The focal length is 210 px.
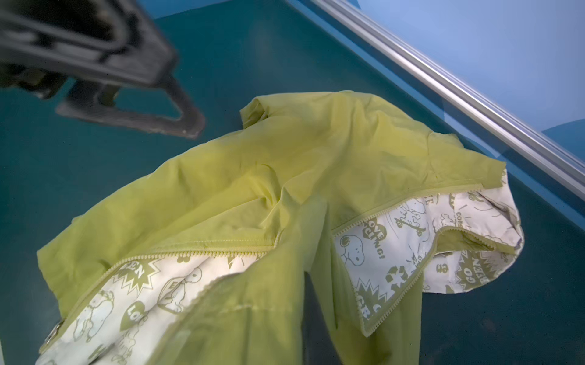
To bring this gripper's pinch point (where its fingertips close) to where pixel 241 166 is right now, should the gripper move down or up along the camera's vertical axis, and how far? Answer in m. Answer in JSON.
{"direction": "up", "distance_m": 0.053}

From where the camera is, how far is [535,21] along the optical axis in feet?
0.974

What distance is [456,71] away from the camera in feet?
1.296

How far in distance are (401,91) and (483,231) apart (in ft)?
1.062

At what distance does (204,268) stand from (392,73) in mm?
532

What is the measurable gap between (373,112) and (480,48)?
22.9cm

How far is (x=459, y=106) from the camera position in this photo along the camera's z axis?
37.0 centimetres

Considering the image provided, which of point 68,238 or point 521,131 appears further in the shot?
point 521,131

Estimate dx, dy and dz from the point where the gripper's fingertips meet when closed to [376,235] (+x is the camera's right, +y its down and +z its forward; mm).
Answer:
(105, 30, 165)

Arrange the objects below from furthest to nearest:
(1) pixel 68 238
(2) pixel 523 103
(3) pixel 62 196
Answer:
(2) pixel 523 103 → (3) pixel 62 196 → (1) pixel 68 238

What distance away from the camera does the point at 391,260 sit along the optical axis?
25.0cm

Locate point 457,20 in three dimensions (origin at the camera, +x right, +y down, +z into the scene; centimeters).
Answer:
(28.7, -24.3, 36.0)

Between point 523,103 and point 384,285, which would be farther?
point 523,103

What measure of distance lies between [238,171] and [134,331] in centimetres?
19.5

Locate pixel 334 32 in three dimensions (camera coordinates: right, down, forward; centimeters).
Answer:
(10.5, -33.8, 54.6)

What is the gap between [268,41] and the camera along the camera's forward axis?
0.512 metres

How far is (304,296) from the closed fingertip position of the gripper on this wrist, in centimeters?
1.8

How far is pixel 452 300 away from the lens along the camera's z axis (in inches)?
11.12

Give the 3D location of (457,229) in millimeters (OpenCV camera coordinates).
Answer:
(237, 84, 297)

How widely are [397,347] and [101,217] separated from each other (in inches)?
14.44

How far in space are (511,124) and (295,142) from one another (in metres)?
0.350

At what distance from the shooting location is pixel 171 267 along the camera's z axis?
0.741 feet

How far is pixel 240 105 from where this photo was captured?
40.2cm

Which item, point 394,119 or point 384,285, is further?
point 394,119

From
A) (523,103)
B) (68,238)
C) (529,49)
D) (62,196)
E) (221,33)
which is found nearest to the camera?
(68,238)

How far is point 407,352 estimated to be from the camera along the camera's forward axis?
8.38 inches

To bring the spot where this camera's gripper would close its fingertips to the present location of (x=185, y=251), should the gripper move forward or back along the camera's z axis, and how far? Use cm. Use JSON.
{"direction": "forward", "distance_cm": 12.2}
